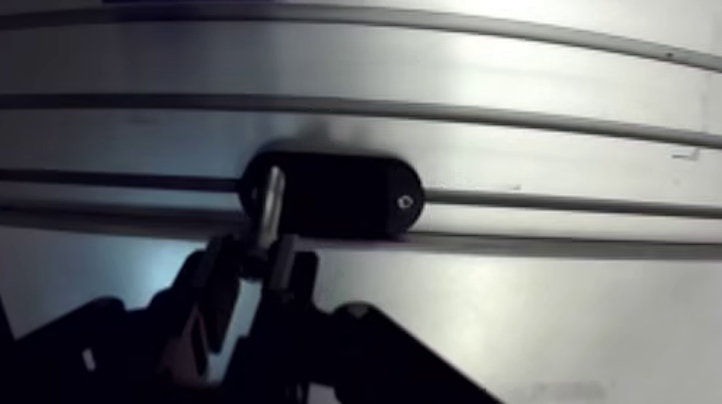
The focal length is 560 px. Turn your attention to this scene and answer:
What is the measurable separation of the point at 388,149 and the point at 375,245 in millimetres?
58

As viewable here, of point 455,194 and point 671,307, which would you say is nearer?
point 455,194

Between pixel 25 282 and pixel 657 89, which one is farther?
pixel 25 282

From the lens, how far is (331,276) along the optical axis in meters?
0.335

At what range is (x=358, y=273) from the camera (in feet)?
1.097

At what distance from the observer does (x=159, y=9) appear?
10.78 inches

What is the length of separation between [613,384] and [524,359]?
0.085 m

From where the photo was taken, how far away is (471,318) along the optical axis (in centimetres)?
34.9

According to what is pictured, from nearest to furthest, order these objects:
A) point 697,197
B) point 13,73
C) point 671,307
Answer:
1. point 13,73
2. point 697,197
3. point 671,307

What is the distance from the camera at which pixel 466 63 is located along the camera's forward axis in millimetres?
288

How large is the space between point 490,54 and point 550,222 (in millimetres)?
112

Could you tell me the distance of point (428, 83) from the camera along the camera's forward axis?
0.959 ft

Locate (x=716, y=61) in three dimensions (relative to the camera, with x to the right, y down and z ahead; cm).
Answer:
(22.2, -8.7, 28.9)

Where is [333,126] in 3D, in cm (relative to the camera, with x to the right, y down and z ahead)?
(-1.5, -4.1, 30.3)

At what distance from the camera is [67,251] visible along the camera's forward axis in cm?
32.3

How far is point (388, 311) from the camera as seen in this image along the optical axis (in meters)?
0.347

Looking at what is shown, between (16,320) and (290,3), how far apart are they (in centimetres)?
29.7

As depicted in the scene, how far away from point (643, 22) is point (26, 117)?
0.369 meters

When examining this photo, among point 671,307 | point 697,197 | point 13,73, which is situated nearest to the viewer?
point 13,73

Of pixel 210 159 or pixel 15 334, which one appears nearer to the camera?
pixel 210 159

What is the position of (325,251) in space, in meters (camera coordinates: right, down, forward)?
(-0.021, 0.029, 0.328)

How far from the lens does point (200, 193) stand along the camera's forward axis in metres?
0.320

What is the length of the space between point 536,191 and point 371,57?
4.91 inches
